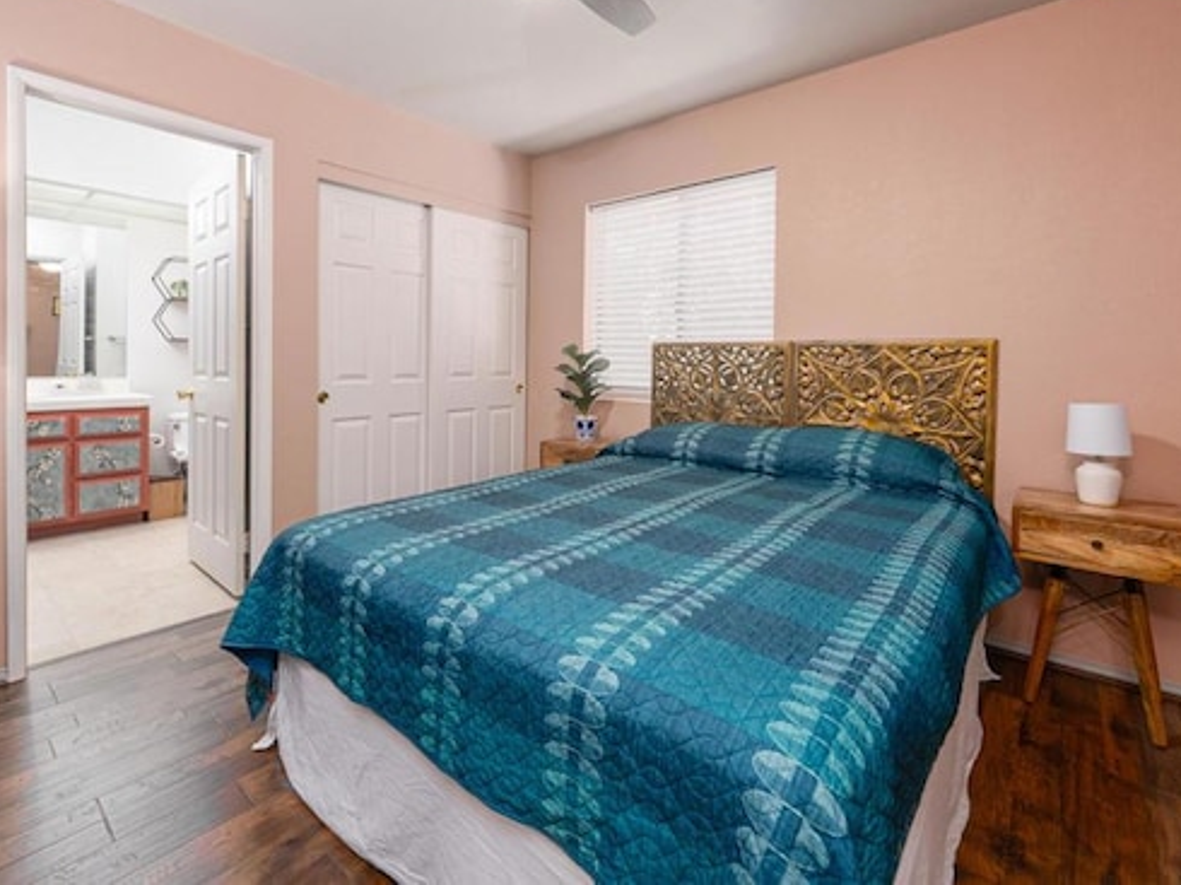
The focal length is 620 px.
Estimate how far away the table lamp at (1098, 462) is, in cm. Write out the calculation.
Endpoints: (1098, 401), (1098, 506)
Real size ~ 35.0 cm
Size in the image = 506 - 401 = 105 px
Depth = focal length * real size / size in the image = 620 * 35.0 / 105 = 206.7 cm
